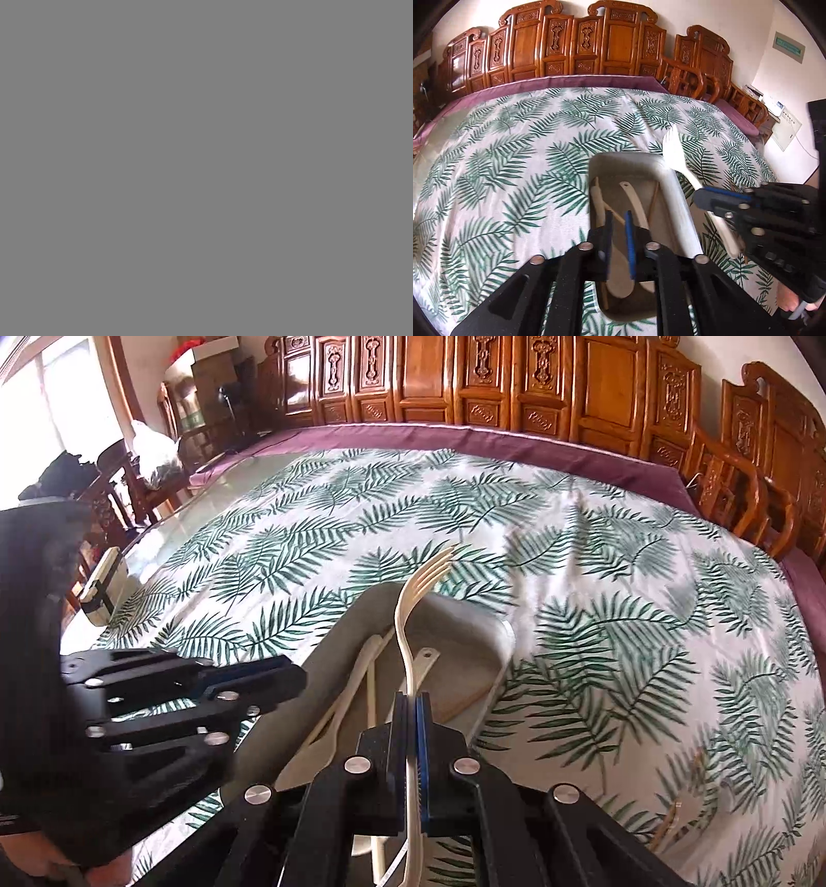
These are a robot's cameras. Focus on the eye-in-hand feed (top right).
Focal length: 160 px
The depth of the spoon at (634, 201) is 22 centimeters.
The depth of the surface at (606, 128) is 35 centimeters.
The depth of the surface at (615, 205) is 23 centimeters.
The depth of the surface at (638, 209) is 21 centimeters.
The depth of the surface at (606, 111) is 40 centimeters.
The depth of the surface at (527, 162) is 26 centimeters.
